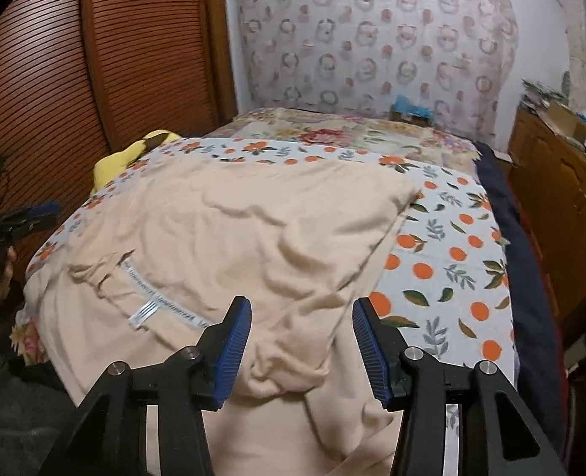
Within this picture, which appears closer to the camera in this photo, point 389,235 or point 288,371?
point 288,371

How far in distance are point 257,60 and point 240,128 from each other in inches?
48.09

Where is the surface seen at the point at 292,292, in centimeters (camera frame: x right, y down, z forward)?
(0.0, 4.4, 20.8)

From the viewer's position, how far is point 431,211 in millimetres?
265

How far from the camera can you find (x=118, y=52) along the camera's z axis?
2.144ft

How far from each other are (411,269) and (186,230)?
0.772 feet

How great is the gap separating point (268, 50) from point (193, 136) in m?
1.262

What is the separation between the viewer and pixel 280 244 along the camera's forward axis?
248 mm

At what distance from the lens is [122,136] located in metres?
0.845

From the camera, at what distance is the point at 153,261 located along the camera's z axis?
9.72 inches

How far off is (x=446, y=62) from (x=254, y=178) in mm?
1981

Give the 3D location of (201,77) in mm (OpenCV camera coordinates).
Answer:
(-502, -865, 1154)

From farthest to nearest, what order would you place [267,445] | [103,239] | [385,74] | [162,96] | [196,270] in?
[385,74] > [162,96] > [103,239] > [196,270] > [267,445]

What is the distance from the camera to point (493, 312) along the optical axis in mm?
167

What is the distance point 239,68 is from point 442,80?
1722mm

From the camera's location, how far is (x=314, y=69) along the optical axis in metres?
1.826

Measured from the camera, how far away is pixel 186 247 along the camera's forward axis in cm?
25.9

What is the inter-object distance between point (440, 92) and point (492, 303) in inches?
79.77

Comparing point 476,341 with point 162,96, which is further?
point 162,96

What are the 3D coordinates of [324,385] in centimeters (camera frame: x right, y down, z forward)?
(2.0, 9.8, 15.3)

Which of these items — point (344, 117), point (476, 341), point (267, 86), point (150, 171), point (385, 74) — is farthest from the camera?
point (267, 86)

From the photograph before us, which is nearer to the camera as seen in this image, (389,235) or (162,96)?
(389,235)

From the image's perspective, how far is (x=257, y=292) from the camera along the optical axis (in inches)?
8.35
